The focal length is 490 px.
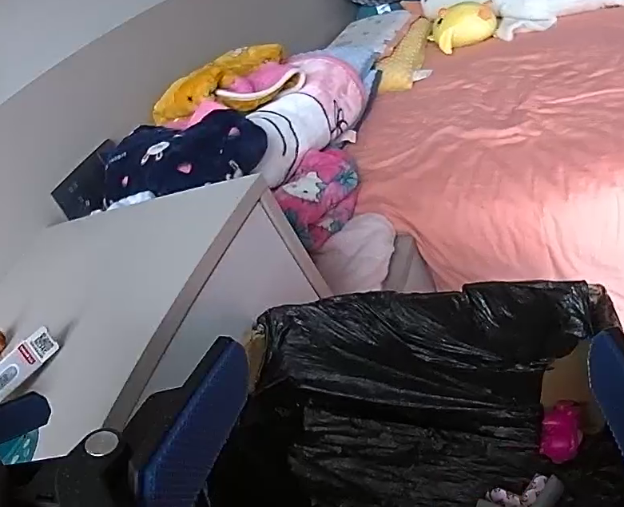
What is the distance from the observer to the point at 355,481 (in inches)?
18.14

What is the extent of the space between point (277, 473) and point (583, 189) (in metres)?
0.62

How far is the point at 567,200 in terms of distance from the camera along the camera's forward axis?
706 mm

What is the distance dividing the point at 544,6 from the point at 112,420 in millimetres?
1480

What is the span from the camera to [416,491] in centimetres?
45.1

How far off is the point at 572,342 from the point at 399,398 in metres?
0.18

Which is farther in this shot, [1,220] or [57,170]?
[57,170]

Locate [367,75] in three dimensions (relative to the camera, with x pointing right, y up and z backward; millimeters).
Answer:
(143, 486, -1279)

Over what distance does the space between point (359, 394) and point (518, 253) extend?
0.46 metres

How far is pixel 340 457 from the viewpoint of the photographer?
467mm

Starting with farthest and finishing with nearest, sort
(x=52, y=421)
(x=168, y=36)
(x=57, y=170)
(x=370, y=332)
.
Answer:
(x=168, y=36) > (x=57, y=170) > (x=370, y=332) > (x=52, y=421)

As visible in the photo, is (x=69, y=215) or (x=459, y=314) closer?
(x=459, y=314)

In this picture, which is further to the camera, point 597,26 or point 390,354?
point 597,26

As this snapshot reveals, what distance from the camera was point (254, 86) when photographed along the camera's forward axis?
0.94m

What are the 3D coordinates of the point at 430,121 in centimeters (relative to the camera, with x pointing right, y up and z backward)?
(25.8, 29.3, -104.0)

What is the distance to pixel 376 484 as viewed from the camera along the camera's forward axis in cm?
45.9

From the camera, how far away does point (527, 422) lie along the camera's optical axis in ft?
1.44

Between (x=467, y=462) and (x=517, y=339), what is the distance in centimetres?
17.3

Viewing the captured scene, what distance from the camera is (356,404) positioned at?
466mm

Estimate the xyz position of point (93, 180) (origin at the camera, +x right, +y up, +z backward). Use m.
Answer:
(-0.415, 0.125, -0.847)

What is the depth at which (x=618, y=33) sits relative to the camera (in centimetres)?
99.5

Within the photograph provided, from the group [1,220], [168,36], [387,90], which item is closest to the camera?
[1,220]

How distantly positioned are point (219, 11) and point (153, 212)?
848 mm
